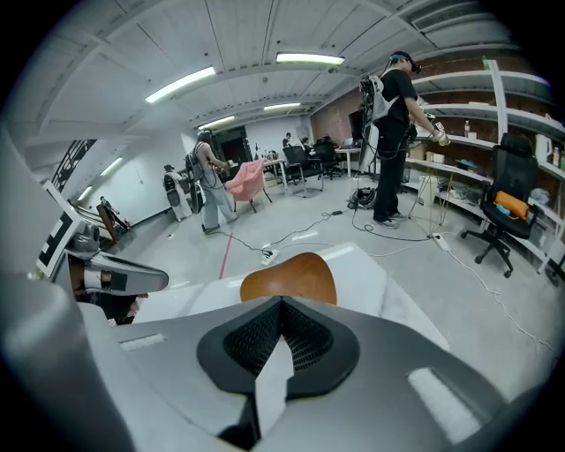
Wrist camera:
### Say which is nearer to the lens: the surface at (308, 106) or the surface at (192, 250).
the surface at (192, 250)

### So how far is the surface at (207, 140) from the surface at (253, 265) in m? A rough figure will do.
1.8 meters

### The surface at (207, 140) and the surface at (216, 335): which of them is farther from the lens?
the surface at (207, 140)

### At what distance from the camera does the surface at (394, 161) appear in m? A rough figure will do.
0.9 meters

